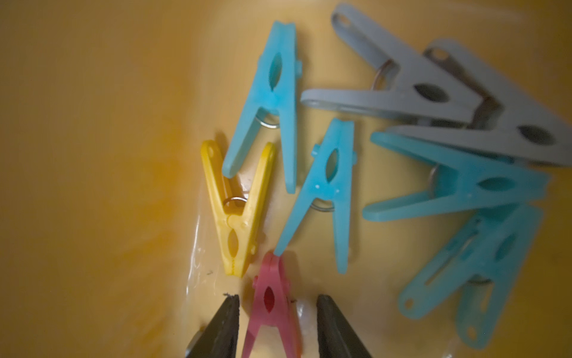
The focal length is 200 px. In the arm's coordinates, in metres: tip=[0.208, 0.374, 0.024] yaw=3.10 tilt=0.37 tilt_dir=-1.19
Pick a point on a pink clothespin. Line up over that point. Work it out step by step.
Pink clothespin: at (270, 312)
Spot straight below the gripper: (278, 303)
Error right in the picture ≈ -0.003 m
Error up in the picture ≈ 0.000 m
Picture right, in the arm's axes = (cos(yaw), sin(yaw)) = (cos(3.10), sin(3.10)) = (-0.999, 0.042)
Picture up, in the arm's axes = (-sin(yaw), cos(yaw)) = (-0.042, -0.999)
Move = error right · picture right + error up · picture up = -0.003 · (-0.999, 0.042) + 0.000 · (-0.042, -0.999) = (0.003, 0.000) m
New position = tip + move = (0.208, 0.374) + (0.003, 0.000) = (0.211, 0.374) m
Length of the move = √(0.003² + 0.000²) = 0.003 m
Lined up before the move (within 0.02 m)? 0.003 < 0.02, so yes
